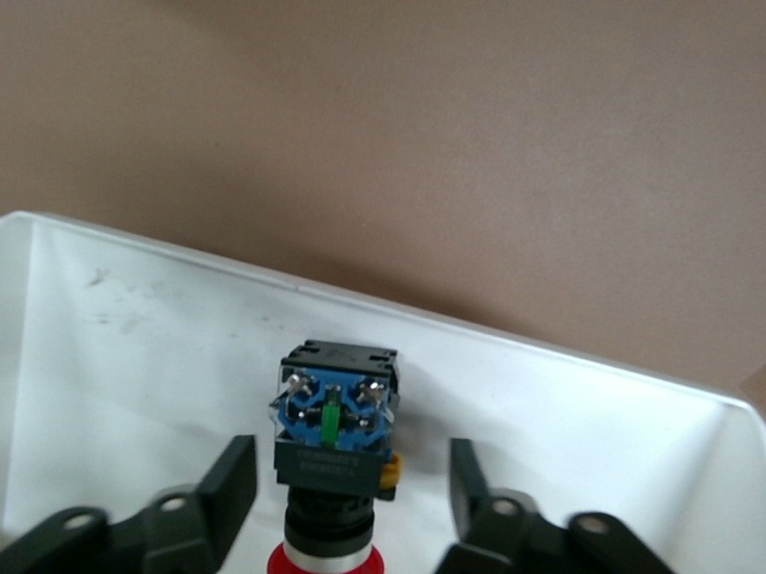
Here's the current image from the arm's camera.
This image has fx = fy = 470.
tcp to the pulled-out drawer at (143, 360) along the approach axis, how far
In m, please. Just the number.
0.028
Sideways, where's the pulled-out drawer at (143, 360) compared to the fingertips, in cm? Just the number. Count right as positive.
-8.8
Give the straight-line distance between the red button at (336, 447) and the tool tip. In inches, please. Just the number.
0.7
